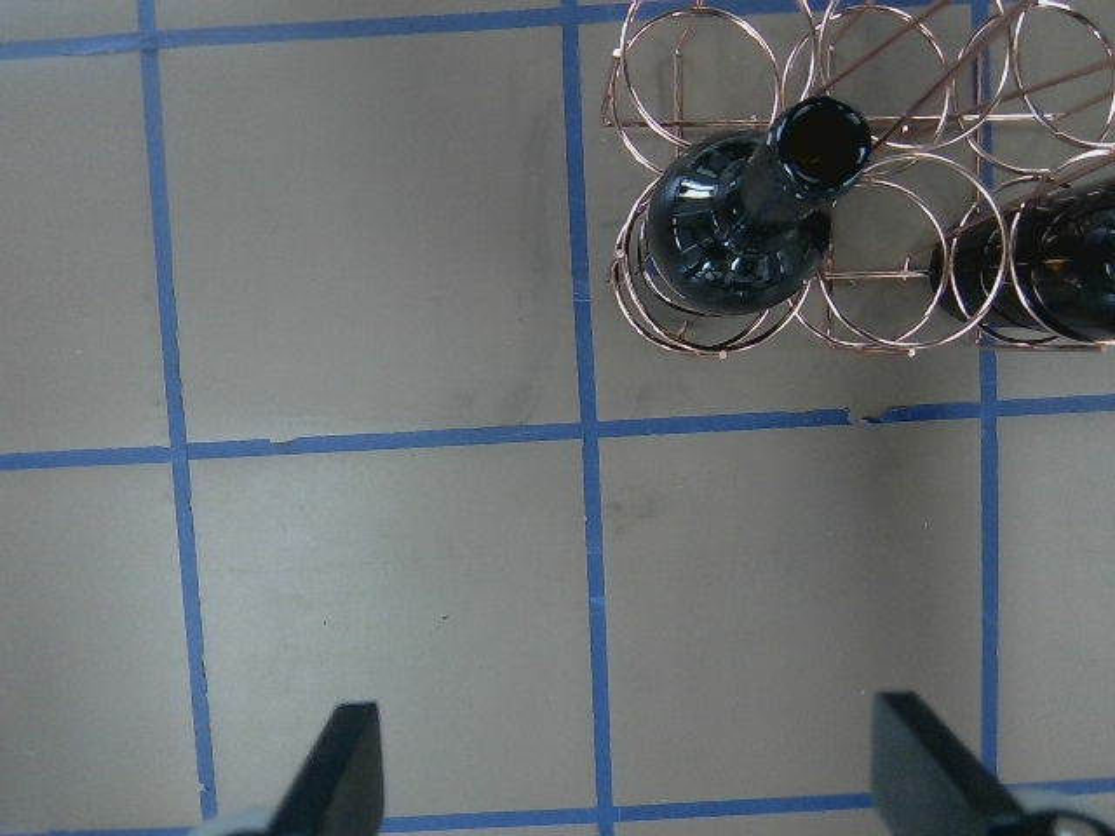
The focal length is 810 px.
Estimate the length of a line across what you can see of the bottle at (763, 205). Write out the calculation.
Real span ≈ 6.4 cm
Opposite edges: (734, 132), (798, 289)
Apparent span = √((798 − 734)² + (289 − 132)²) = 170 px
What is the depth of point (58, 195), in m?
0.467
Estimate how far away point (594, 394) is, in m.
0.476
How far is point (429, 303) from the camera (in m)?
0.472
